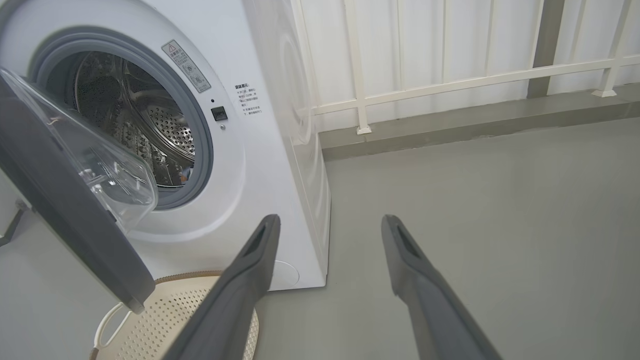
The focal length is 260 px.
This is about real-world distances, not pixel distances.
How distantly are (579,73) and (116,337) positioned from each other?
1886 millimetres

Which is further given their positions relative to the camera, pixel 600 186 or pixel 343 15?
pixel 343 15

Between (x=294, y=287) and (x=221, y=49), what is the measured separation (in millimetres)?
525

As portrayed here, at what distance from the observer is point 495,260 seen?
0.595m

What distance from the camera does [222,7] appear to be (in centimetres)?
32.9

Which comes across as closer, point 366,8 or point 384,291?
point 384,291

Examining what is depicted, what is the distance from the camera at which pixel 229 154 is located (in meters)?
0.461

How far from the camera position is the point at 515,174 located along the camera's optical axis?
2.777ft

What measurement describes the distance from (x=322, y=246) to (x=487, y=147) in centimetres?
83.8

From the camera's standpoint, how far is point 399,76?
1.135 m

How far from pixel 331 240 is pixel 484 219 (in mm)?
435

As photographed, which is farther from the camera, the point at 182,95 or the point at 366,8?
the point at 366,8

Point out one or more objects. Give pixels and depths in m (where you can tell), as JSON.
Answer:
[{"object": "basket", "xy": [161, 326], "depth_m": 0.591}, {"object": "white railing", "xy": [434, 88], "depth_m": 1.123}, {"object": "door", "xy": [68, 212]}, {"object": "machine", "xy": [261, 149], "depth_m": 0.432}]

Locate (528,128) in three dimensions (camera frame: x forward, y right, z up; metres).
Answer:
(1.067, 0.892, 0.222)

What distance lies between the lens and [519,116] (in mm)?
1062

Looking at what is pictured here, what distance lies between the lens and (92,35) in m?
0.365

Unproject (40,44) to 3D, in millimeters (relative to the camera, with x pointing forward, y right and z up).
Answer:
(372, -435, 212)

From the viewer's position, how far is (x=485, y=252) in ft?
2.025
